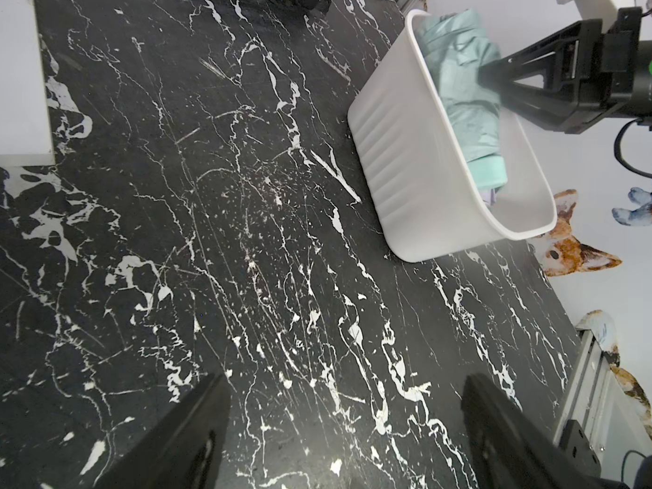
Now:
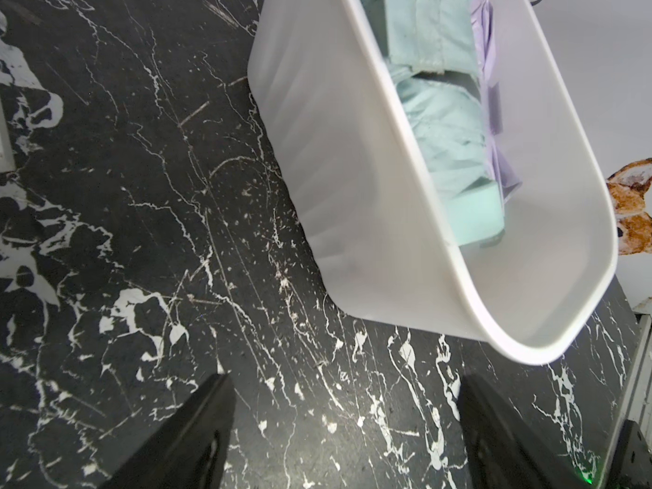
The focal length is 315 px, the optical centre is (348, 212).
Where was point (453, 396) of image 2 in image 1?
[397, 374]
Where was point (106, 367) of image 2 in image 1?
[107, 310]
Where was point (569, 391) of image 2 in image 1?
[510, 386]
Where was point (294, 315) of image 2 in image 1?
[259, 290]
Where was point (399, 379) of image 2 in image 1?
[347, 353]
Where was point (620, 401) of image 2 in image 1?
[563, 402]
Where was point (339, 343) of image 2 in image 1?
[296, 317]
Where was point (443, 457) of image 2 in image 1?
[387, 424]
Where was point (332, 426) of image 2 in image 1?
[287, 383]
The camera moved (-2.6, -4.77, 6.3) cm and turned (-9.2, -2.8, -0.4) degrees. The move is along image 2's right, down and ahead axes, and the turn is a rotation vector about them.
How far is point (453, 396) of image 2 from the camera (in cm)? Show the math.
Same point in image 1: (397, 374)
Lens distortion: small, but non-square pixels can throw off triangulation
Depth ≈ 26.9 cm
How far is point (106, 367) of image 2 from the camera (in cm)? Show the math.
Same point in image 1: (107, 310)
Lens distortion: small, but non-square pixels can throw off triangulation
Depth ≈ 15.8 cm
